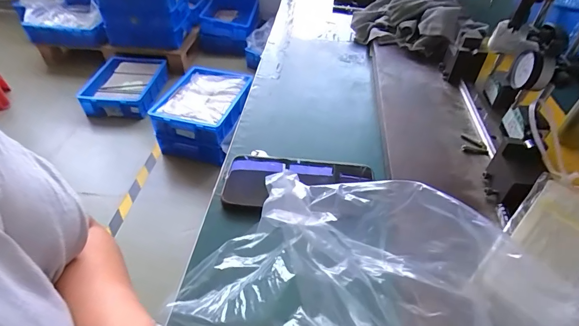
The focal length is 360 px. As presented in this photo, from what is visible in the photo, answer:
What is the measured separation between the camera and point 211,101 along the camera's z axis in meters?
1.534

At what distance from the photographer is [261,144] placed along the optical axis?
0.445m

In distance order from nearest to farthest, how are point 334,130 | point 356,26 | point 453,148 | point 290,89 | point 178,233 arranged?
point 453,148 → point 334,130 → point 290,89 → point 356,26 → point 178,233

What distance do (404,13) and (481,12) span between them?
0.120 metres

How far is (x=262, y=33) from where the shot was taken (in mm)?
2117

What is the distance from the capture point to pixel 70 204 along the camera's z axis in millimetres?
290

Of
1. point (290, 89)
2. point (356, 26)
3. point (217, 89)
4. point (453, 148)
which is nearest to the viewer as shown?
point (453, 148)

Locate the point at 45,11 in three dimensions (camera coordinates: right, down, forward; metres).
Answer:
(-1.488, -0.927, 2.183)

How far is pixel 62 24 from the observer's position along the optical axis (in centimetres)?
206.7

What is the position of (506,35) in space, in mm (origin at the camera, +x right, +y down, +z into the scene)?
(224, -131, 369)

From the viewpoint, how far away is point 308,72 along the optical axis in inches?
23.33

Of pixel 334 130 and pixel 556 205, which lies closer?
pixel 556 205

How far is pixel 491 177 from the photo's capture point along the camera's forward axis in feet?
1.255

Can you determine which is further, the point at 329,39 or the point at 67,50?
the point at 67,50

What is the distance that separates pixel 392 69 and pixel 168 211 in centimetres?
103.0

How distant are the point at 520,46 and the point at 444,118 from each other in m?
0.118

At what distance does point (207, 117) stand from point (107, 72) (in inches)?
35.91

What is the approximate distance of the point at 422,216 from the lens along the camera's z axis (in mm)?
227

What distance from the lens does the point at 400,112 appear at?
48.9 cm

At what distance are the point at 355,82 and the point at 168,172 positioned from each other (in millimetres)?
1155

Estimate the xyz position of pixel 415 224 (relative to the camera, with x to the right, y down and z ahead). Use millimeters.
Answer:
(81, 40, 231)

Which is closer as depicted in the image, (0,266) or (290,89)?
(0,266)

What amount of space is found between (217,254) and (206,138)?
46.02 inches
